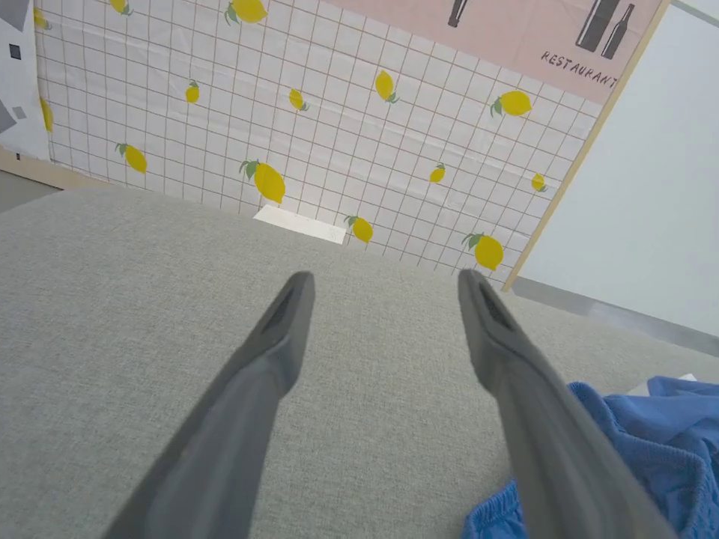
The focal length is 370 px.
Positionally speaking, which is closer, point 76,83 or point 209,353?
point 209,353

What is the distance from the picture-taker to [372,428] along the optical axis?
0.762 feet

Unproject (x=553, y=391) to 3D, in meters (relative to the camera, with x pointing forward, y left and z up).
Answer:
(0.067, -0.036, -0.023)

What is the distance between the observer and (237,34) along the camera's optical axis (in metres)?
0.743

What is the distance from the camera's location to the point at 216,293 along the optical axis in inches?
11.81

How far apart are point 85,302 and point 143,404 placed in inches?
4.07

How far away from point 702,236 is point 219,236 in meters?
1.315

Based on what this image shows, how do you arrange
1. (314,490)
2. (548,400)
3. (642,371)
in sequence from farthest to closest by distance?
1. (642,371)
2. (314,490)
3. (548,400)

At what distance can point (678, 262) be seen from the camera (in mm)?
1055

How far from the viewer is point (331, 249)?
0.420 meters

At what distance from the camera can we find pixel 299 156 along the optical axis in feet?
2.842

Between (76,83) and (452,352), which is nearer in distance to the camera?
(452,352)

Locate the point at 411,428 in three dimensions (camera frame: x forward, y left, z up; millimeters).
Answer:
(239, -34, -103)

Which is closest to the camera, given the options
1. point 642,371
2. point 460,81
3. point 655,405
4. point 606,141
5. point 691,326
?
point 655,405

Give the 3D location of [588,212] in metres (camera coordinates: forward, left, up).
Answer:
(1.007, -0.654, 0.165)

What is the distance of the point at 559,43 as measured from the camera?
27.27 inches

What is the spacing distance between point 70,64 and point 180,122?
272 mm

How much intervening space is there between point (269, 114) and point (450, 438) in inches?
31.21

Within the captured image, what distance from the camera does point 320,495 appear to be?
19.4 cm

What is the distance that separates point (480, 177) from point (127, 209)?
0.718 metres

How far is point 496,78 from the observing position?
2.416ft

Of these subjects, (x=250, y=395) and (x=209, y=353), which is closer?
(x=250, y=395)

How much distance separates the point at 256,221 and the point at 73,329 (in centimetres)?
22.2
